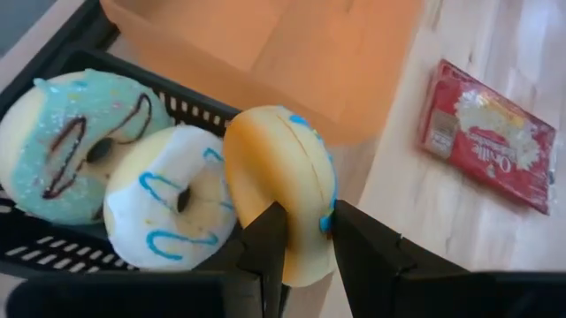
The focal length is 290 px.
Cam view up-or-down from the gripper axis for the teal donut located at (66, 142) = up
closer to fingertips, the black basket located at (89, 257) vs the tan underside located at (275, 199) = tan underside
remaining gripper advance to the teal donut located at (66, 142) (centimetres) = 2.2
the teal donut located at (66, 142) offset left or right of the fingertips (centimetres; count right as positive) = -10.5
